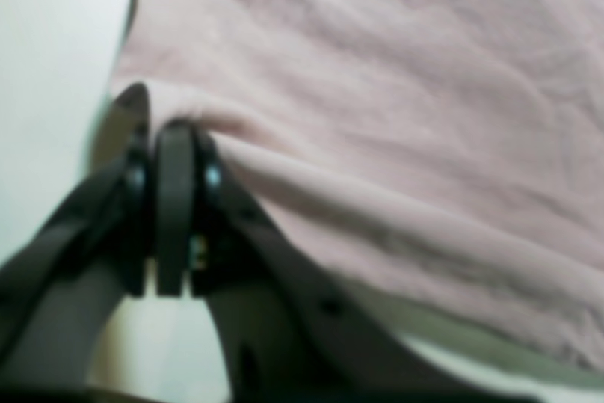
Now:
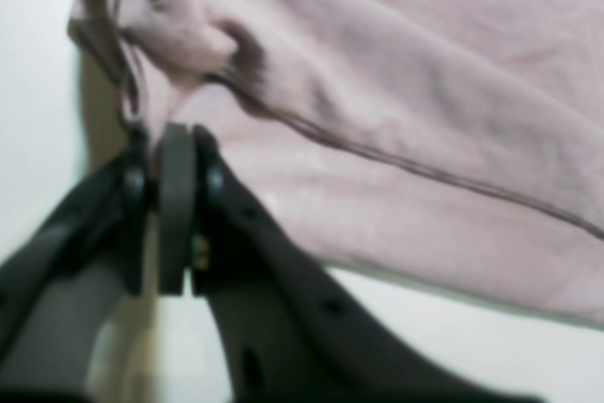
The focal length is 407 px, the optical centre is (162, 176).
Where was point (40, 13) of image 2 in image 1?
out of view
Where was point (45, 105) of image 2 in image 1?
out of view
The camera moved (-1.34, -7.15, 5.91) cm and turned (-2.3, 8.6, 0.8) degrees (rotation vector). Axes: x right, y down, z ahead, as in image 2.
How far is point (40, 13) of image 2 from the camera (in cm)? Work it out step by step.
In image 1: out of view, so can't triangulate
Depth ≈ 11.9 cm
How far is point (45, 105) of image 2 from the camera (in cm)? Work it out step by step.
In image 1: out of view, so can't triangulate
Depth ≈ 12.3 cm
